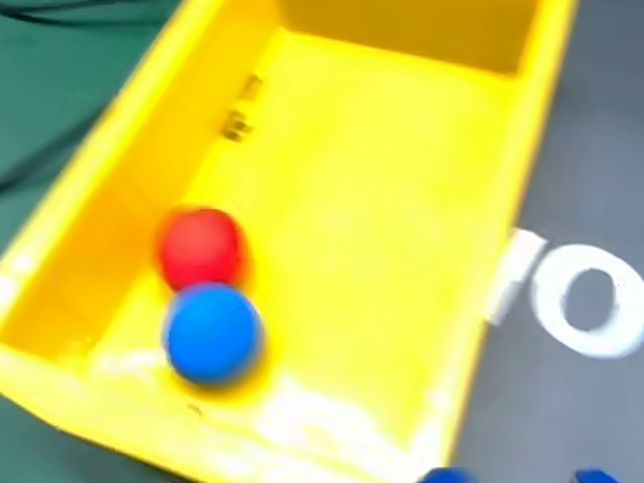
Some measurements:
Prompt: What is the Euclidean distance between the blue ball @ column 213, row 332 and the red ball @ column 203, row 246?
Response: About 3.4 centimeters apart.

